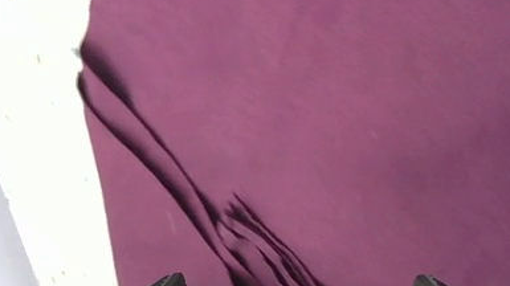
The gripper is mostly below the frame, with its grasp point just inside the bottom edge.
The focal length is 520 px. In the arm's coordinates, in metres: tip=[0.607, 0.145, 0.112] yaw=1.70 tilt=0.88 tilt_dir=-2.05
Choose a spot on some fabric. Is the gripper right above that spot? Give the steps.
Fabric: pixel (343, 106)
Spot straight below the gripper: (459, 201)
Error right in the picture ~ -0.060 m
Error up in the picture ~ 0.030 m
Picture right, in the arm's axes = (cos(yaw), sin(yaw)) = (cos(1.70), sin(1.70)) = (-0.129, 0.992)
Picture up, in the arm's axes = (-sin(yaw), cos(yaw)) = (-0.992, -0.129)
Move = error right * picture right + error up * picture up = -0.060 * (-0.129, 0.992) + 0.030 * (-0.992, -0.129) = (-0.022, -0.063) m
New position = tip + move = (0.607, 0.145) + (-0.022, -0.063) = (0.585, 0.082) m
Length of the move = sqrt((-0.022)**2 + (-0.063)**2) = 0.067 m
Lined up (within 0.02 m)? 0.067 >= 0.02, so no
